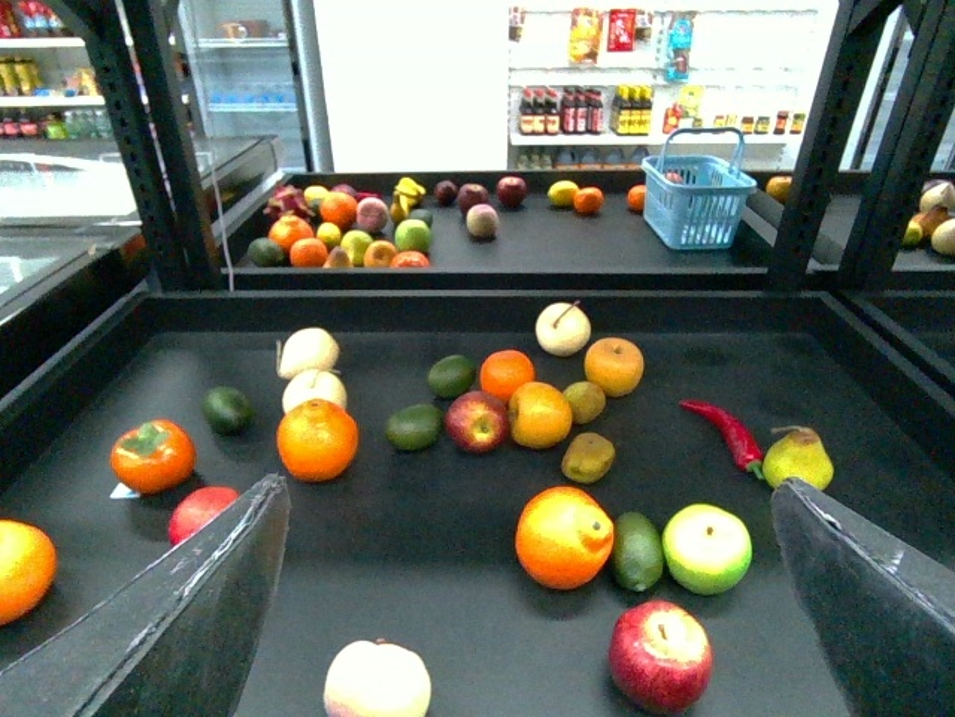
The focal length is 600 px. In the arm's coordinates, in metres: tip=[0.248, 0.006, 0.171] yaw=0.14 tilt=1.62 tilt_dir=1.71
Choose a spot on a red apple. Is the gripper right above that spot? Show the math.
Red apple: pixel (657, 655)
Going straight down, the gripper lands: below the picture
Gap right in the picture: about 0.122 m
Gap up in the picture: about 0.230 m
Picture right, in the arm's axes = (cos(yaw), sin(yaw)) = (cos(0.14), sin(0.14)) = (0.990, 0.140)
Picture up, in the arm's axes = (-sin(yaw), cos(yaw)) = (-0.140, 0.990)
Move = gap right * picture right + gap up * picture up = 0.122 * (0.990, 0.140) + 0.230 * (-0.140, 0.990) = (0.089, 0.245) m
Target = tip + move = (0.248, 0.006) + (0.089, 0.245) = (0.337, 0.251) m
Distance to move = sqrt(0.089^2 + 0.245^2) = 0.261 m
Lined up (within 0.02 m)? 0.261 >= 0.02, so no
